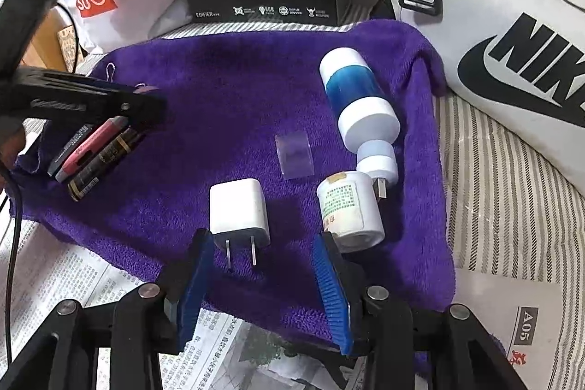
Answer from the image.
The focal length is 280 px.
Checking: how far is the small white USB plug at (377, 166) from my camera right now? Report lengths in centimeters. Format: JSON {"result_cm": 13.7}
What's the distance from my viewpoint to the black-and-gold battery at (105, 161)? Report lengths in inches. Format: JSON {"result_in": 7.9}
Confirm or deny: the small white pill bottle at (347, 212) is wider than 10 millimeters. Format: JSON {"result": true}
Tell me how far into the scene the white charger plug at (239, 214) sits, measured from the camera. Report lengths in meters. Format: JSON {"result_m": 0.132}
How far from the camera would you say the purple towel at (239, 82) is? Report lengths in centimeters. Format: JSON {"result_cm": 24.1}
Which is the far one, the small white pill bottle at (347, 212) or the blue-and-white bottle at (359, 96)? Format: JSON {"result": "blue-and-white bottle"}
